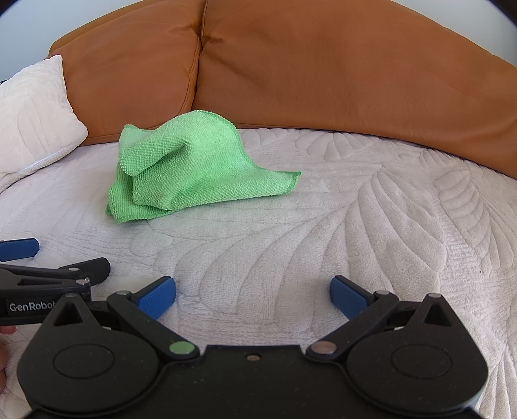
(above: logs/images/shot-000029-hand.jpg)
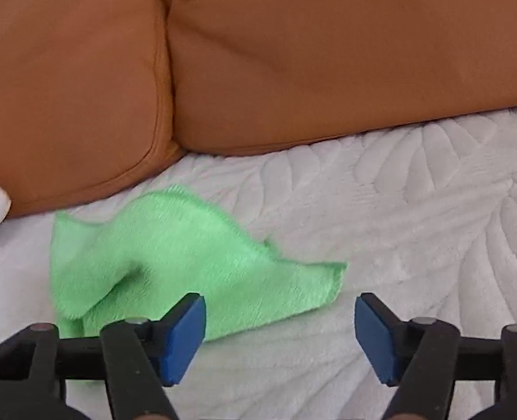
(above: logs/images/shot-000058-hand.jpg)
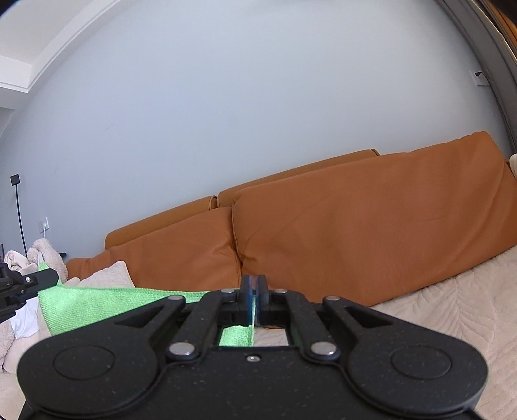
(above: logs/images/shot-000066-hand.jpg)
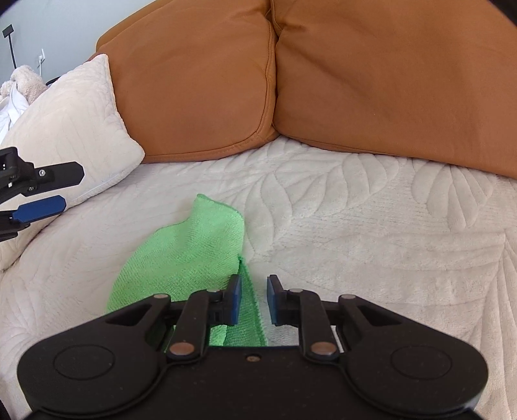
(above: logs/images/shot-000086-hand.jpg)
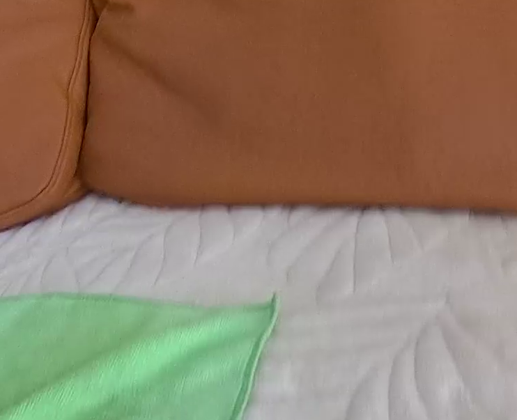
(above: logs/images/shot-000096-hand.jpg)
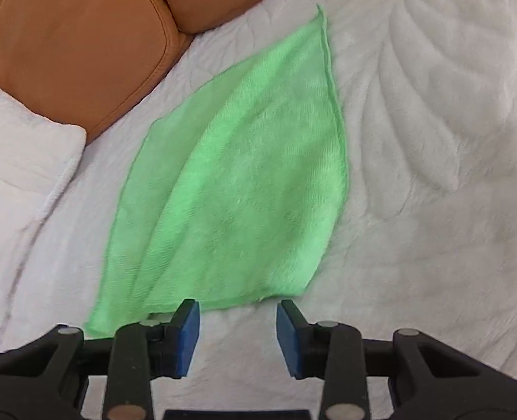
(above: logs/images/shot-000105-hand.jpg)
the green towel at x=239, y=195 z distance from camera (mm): 239
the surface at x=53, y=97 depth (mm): 524
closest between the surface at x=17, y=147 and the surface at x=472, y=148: surface at x=472, y=148
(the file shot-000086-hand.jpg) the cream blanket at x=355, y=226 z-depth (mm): 195
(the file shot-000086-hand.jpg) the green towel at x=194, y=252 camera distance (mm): 186
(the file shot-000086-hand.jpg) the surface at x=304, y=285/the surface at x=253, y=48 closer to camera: surface at x=304, y=285
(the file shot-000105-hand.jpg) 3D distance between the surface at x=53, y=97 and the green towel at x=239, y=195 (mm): 464
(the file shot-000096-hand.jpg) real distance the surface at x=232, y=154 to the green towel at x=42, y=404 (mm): 248
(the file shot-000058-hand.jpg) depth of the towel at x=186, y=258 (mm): 207
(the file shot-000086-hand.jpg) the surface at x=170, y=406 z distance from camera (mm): 37
